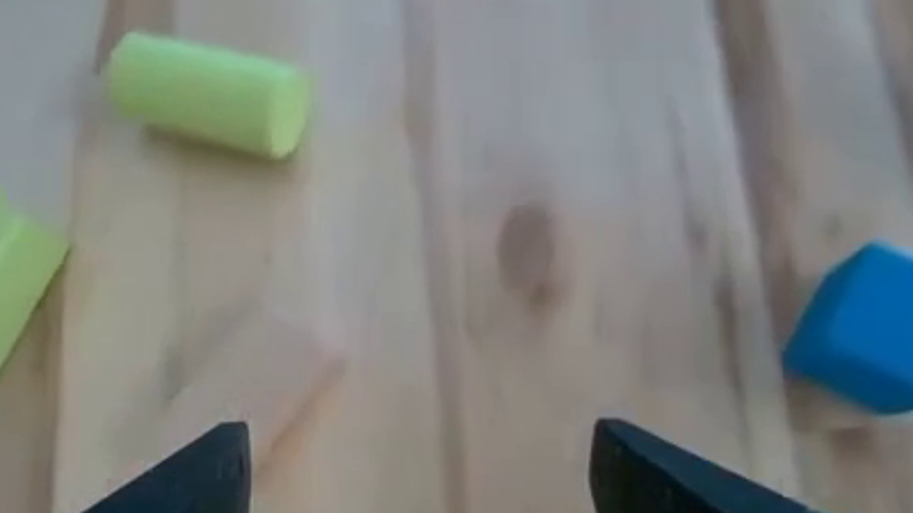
**Is the blue cube at column 895, row 322's center x pixel coordinate greater than the green cylinder at column 224, row 96's?
Options: yes | no**
yes

**Is a left pan the correct fix for the blue cube at column 895, row 322 being off-centre?
Options: yes | no**
no

**If the picture loses rows of pixels from its top, does the green cylinder at column 224, row 96 outlast the blue cube at column 895, row 322?
Options: yes | no**
no

